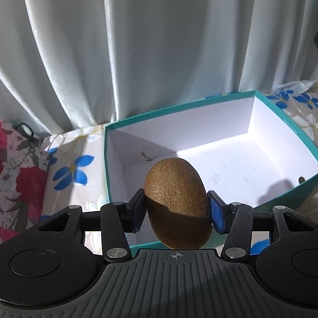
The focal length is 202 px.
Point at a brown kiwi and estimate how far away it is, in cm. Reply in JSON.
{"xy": [175, 191], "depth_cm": 12.3}
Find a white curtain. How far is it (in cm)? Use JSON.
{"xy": [121, 49], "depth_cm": 36.1}
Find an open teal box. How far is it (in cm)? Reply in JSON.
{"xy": [307, 183], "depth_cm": 21.4}
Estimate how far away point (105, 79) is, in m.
0.410
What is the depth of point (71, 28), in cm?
30.1
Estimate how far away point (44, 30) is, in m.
0.272
